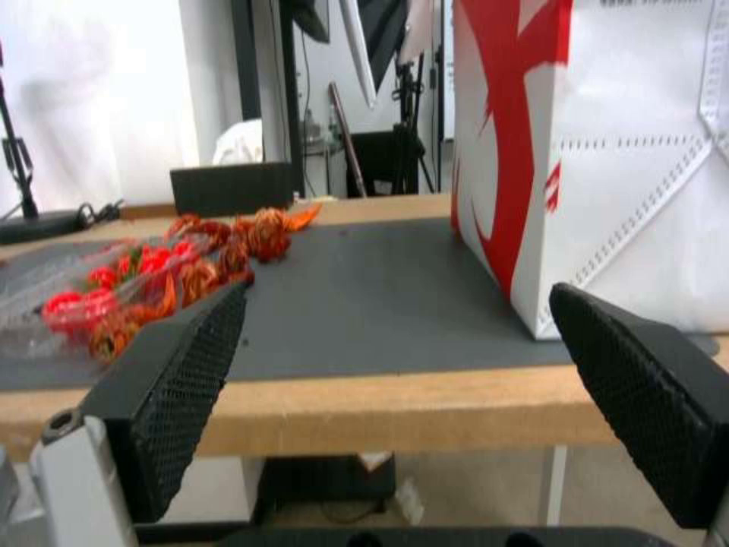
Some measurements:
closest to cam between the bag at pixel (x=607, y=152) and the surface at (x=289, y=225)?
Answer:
The bag at pixel (x=607, y=152) is closest.
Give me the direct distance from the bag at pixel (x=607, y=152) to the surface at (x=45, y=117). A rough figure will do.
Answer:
I get 1109 millimeters.
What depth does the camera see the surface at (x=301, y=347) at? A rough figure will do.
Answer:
It's 262 millimeters away.
